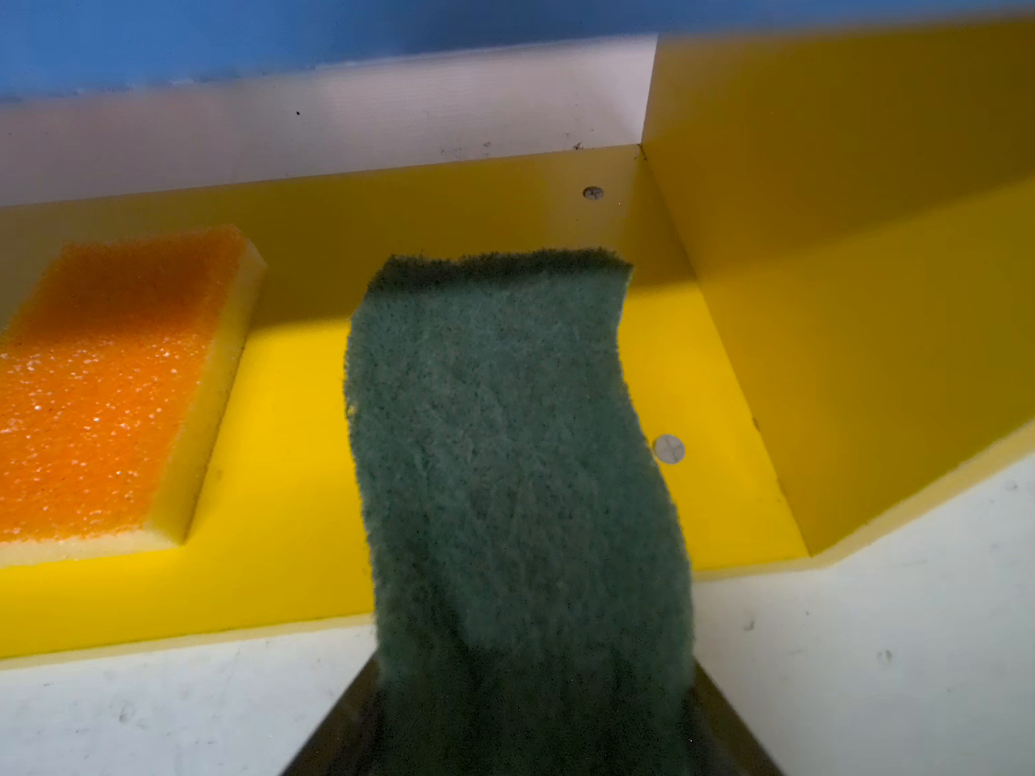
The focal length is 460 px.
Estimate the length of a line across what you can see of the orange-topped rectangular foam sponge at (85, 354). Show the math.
Real span ≈ 11.0 cm
Endpoints: (21, 563), (120, 242)
Span in pixels = √((120 - 21)² + (563 - 242)²) = 336 px
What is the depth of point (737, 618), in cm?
13.1
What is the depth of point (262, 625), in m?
0.123
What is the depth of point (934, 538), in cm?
14.1
